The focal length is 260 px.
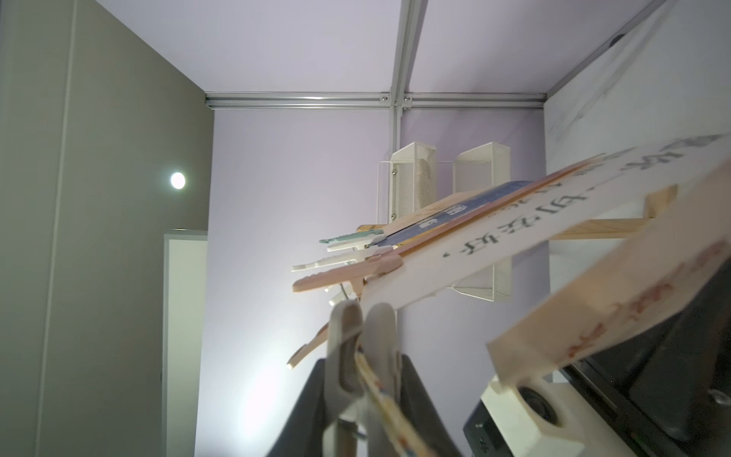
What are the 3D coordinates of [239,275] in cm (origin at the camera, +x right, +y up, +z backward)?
(-35.2, -14.2, -74.1)

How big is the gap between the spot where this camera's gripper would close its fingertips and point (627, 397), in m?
0.149

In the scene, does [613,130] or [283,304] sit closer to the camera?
[613,130]

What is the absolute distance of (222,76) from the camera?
663 millimetres

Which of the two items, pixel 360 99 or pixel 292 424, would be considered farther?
pixel 360 99

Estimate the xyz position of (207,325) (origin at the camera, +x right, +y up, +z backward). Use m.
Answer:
(-0.445, -0.276, -0.740)

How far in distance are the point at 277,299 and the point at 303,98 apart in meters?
0.541

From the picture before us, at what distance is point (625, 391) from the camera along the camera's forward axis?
0.442ft

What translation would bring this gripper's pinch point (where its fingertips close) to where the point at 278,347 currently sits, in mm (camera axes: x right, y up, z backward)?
(-231, -276, -625)

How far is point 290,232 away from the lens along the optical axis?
2.421ft

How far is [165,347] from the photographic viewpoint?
3.067 ft

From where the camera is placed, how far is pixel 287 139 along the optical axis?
75.4 centimetres

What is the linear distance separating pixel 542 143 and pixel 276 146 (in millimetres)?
751

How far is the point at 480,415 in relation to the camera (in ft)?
0.450

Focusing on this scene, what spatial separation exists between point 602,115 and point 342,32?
532 mm

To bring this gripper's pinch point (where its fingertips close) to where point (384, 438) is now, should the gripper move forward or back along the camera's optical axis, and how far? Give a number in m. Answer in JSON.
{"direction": "back", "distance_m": 0.034}

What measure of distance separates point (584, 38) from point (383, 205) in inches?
20.77

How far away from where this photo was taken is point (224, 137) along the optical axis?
30.11 inches

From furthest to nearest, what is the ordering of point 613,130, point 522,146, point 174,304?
point 174,304, point 522,146, point 613,130

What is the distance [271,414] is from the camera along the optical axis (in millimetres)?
710

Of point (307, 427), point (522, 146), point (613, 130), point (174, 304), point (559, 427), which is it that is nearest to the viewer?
point (307, 427)

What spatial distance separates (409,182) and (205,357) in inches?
29.22

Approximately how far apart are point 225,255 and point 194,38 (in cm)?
49.9

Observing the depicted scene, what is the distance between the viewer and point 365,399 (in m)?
0.069

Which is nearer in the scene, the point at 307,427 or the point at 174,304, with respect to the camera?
the point at 307,427

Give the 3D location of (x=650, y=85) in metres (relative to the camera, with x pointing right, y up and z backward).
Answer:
(0.466, 0.205, -0.408)

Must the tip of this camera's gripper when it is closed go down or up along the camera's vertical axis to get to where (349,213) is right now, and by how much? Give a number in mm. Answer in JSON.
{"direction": "up", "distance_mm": 77}
